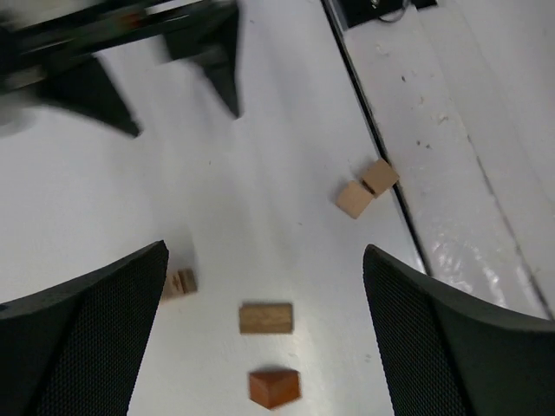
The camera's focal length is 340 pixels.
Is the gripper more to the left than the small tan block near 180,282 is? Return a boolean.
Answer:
false
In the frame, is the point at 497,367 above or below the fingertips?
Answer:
below
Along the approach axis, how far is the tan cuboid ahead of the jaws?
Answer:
6.6 centimetres
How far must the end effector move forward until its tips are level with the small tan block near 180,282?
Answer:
9.9 centimetres
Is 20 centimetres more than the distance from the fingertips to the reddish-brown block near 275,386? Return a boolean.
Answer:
false
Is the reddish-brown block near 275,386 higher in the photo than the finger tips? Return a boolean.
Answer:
false
